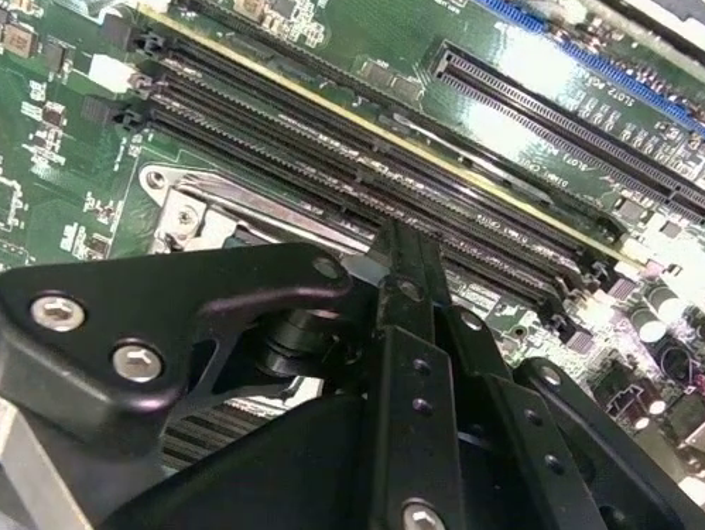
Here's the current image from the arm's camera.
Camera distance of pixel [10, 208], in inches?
7.1 inches

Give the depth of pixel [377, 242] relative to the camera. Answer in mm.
153 millimeters

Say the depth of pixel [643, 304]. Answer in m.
0.183 meters

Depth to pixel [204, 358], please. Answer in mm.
96 millimeters

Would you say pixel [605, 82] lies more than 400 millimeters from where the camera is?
no

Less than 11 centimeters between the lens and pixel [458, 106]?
no

